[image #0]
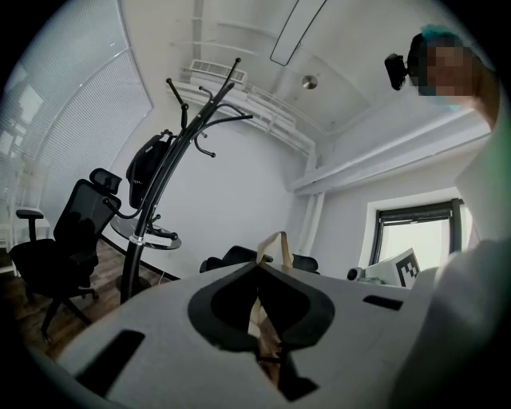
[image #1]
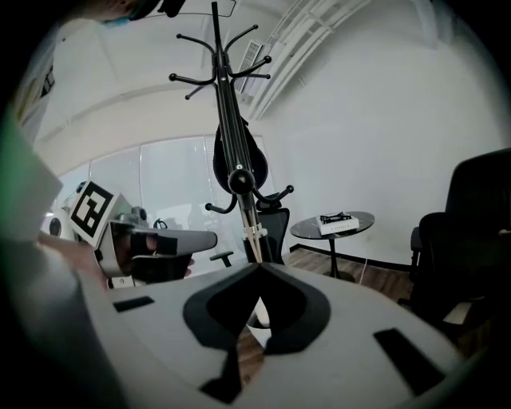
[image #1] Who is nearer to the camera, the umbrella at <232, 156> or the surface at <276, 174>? umbrella at <232, 156>
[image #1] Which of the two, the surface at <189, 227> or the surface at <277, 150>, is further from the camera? surface at <277, 150>
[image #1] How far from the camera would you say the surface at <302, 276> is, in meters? 0.08
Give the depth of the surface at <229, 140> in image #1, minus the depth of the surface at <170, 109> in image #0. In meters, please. -1.41
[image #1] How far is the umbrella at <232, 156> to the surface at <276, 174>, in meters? 2.10
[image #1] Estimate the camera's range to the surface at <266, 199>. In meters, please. 0.26
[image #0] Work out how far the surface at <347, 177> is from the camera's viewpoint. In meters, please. 1.10
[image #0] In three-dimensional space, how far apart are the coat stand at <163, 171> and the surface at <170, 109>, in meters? 2.49
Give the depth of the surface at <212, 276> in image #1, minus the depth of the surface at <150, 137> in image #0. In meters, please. -1.41
